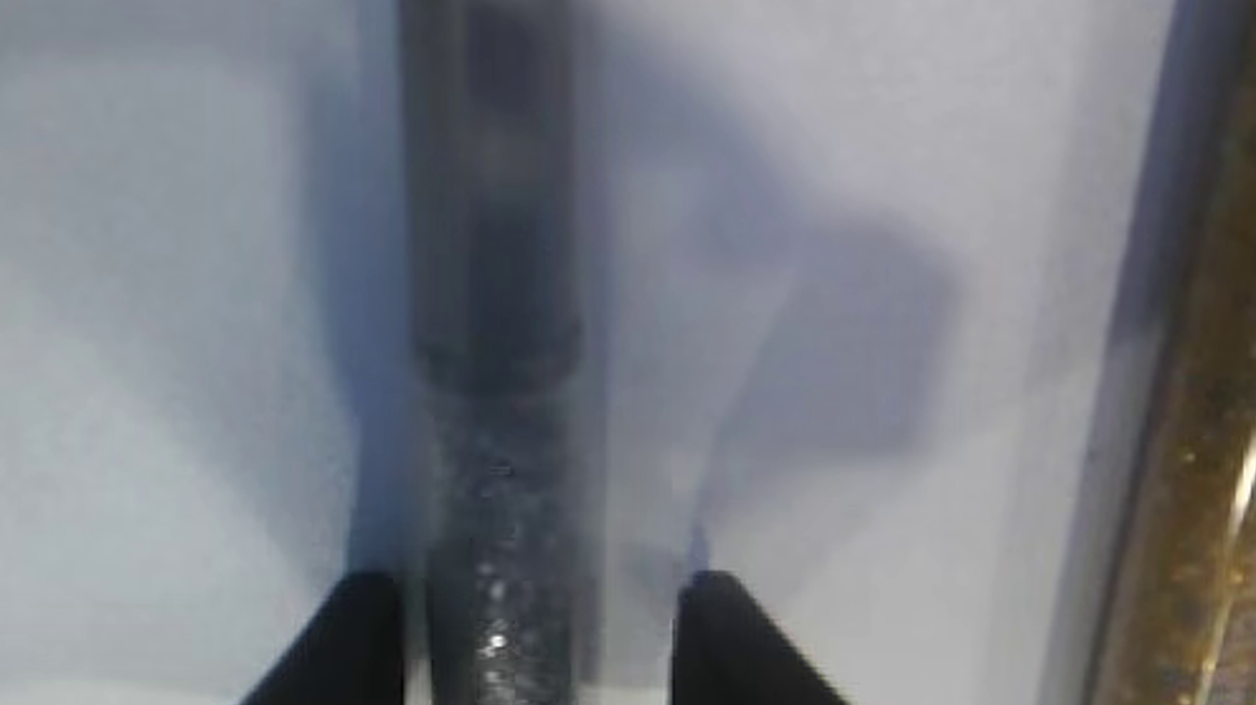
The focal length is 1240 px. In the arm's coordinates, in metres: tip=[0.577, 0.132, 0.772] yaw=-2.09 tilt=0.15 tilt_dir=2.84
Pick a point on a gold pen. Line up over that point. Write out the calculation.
Gold pen: at (1224, 528)
Going straight down, the gripper lands at: (540, 663)
Error right in the image ≈ 0.059 m
Error up in the image ≈ 0.018 m
Image right, in the arm's axes = (cos(yaw), sin(yaw)) = (cos(-2.09), sin(-2.09)) = (-0.496, -0.868)
Image up, in the arm's axes = (-sin(yaw), cos(yaw)) = (0.868, -0.496)
Move = error right × image right + error up × image up = 0.059 × (-0.496, -0.868) + 0.018 × (0.868, -0.496) = (-0.014, -0.060) m
Goal = tip + move = (0.577, 0.132) + (-0.014, -0.060) = (0.563, 0.072) m
Distance to move = √((-0.014)² + (-0.060)²) = 0.062 m
Lined up to begin with (within 0.02 m)? 0.062 ≥ 0.02, so no
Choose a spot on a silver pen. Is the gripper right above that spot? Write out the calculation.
Silver pen: at (501, 528)
Going straight down, the gripper lands at: (540, 663)
Error right in the image ≈ -0.005 m
Error up in the image ≈ 0.023 m
Image right, in the arm's axes = (cos(yaw), sin(yaw)) = (cos(-2.09), sin(-2.09)) = (-0.496, -0.868)
Image up, in the arm's axes = (-sin(yaw), cos(yaw)) = (0.868, -0.496)
Move = error right × image right + error up × image up = -0.005 × (-0.496, -0.868) + 0.023 × (0.868, -0.496) = (0.022, -0.007) m
Goal = tip + move = (0.577, 0.132) + (0.022, -0.007) = (0.599, 0.125) m
Distance to move = √(0.022² + (-0.007)²) = 0.023 m
Lined up (within 0.02 m)? 0.023 ≥ 0.02, so no
